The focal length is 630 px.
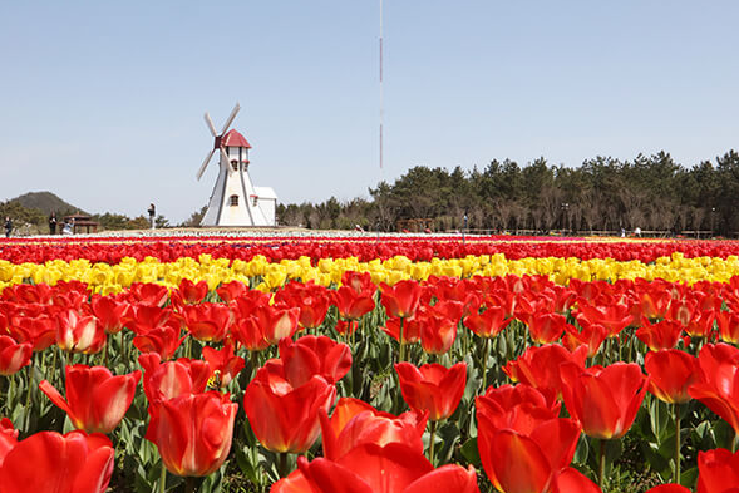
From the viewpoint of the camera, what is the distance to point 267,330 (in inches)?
103

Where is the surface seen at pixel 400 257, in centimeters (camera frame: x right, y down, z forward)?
(34, 13, 688)

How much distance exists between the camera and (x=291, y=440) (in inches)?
53.1

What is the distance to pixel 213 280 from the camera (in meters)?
5.02

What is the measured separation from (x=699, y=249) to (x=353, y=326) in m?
11.3

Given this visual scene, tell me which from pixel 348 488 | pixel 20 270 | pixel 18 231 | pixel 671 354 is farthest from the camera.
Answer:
pixel 18 231

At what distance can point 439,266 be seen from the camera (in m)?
6.55

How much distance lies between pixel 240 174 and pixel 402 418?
52.5 metres

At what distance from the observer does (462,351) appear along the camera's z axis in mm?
3779

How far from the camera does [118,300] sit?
319 centimetres

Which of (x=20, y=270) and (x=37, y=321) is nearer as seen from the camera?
(x=37, y=321)

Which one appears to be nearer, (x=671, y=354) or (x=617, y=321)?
(x=671, y=354)

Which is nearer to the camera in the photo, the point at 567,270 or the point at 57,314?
the point at 57,314

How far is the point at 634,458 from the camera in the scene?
3.18m

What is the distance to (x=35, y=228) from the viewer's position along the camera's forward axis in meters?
51.0

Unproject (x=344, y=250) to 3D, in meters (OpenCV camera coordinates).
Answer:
(-0.40, 0.06, 10.00)

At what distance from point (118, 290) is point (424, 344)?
274 cm

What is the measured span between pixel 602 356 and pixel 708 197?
87060mm

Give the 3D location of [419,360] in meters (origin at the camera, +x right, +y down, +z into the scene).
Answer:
(0.28, 0.64, 3.52)

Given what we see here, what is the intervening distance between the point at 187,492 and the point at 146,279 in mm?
4303

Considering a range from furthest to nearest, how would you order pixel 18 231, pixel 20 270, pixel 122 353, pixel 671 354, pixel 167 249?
pixel 18 231 → pixel 167 249 → pixel 20 270 → pixel 122 353 → pixel 671 354

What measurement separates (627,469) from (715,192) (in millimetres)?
86548

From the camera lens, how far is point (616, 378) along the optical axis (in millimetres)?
1546
